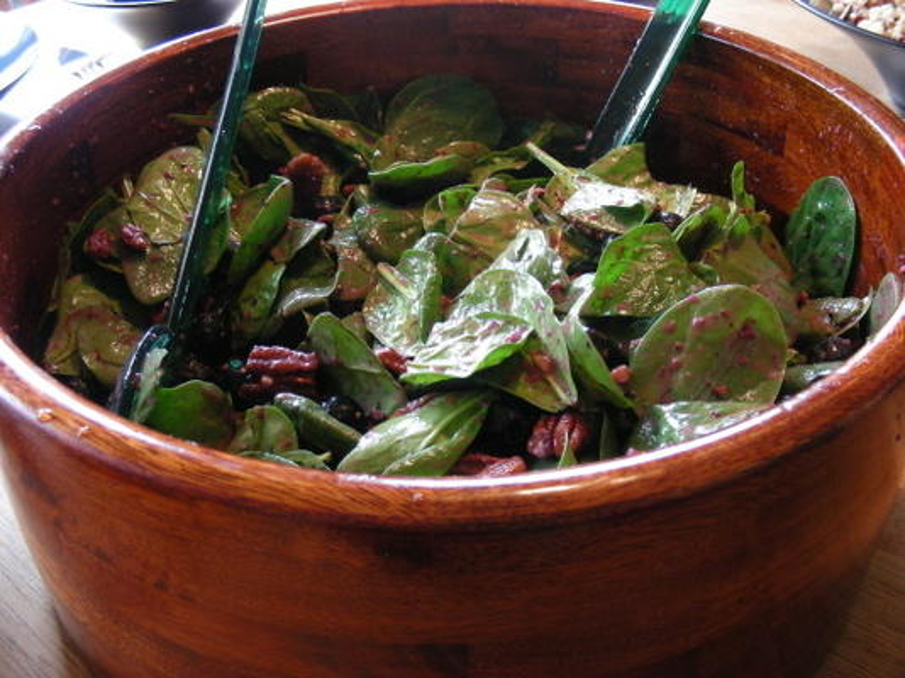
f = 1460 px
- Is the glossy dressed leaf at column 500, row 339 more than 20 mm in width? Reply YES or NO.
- YES
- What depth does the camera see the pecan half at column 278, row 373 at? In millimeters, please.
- 540 mm
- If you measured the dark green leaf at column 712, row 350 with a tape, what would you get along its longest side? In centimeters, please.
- 5.5 cm
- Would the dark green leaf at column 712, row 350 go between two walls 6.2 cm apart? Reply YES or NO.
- YES
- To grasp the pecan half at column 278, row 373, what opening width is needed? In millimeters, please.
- 17 mm
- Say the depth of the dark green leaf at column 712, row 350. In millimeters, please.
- 507 mm
